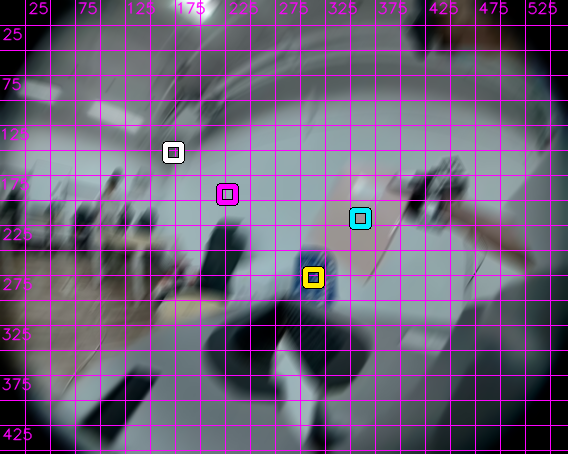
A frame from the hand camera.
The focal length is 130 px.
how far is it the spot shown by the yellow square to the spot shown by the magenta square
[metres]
The straight-line distance between the spot shown by the yellow square and the spot shown by the magenta square is 1.48 meters.

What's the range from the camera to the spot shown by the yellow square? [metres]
The spot shown by the yellow square sits 0.45 meters from the camera.

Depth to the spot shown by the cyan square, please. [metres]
In camera coordinates, the spot shown by the cyan square has a depth of 0.35 meters.

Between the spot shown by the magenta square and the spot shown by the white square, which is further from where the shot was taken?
Comparing the spot shown by the white square with the spot shown by the magenta square, the object at greater depth is the spot shown by the white square.

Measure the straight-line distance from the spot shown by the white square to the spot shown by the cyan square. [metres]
The spot shown by the white square and the spot shown by the cyan square sit about 5.13 meters from each other.

